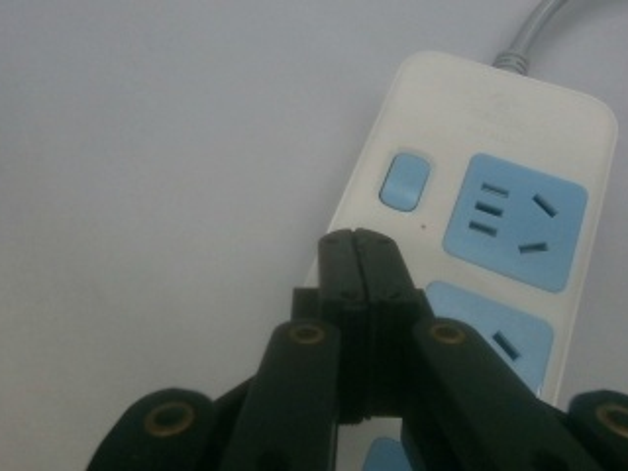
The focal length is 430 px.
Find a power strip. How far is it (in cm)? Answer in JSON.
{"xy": [479, 179], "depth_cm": 12.6}
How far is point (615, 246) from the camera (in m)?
0.149
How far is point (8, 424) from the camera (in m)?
0.138
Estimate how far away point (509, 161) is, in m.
0.128
